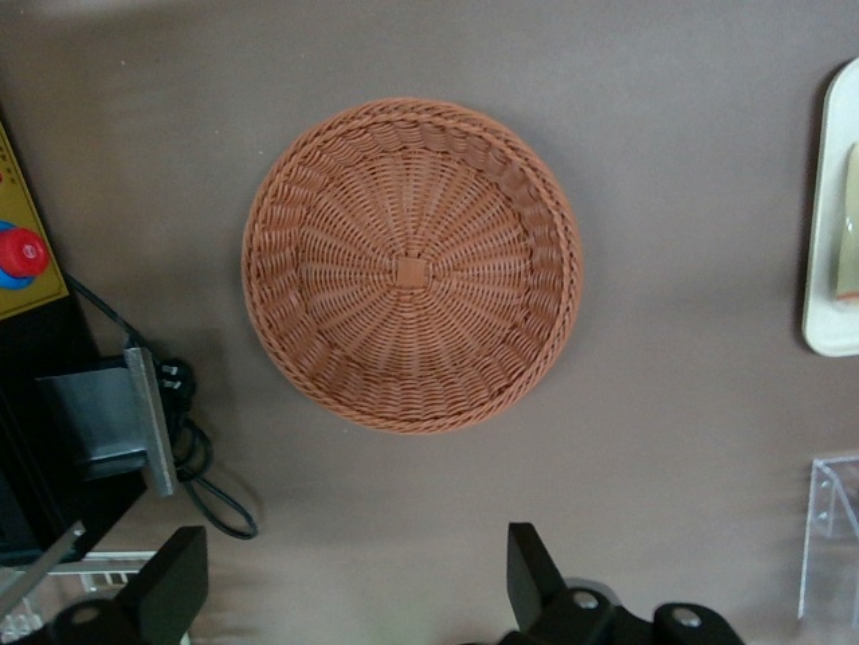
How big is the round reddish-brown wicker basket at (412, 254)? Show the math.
True span: about 29.0 cm
Edges: (291, 145), (532, 386)
Span in pixels = sqrt((532 - 291)^2 + (386 - 145)^2) = 341 px
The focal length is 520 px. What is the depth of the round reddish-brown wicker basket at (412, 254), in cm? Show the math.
Depth = focal length * true span / span in pixels = 520 * 29.0 / 341 = 44.2 cm
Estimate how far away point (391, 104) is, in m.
0.400
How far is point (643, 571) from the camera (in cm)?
60.9
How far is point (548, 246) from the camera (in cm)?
44.9
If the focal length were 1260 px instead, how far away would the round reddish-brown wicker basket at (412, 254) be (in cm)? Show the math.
Depth = focal length * true span / span in pixels = 1260 * 29.0 / 341 = 107.2 cm
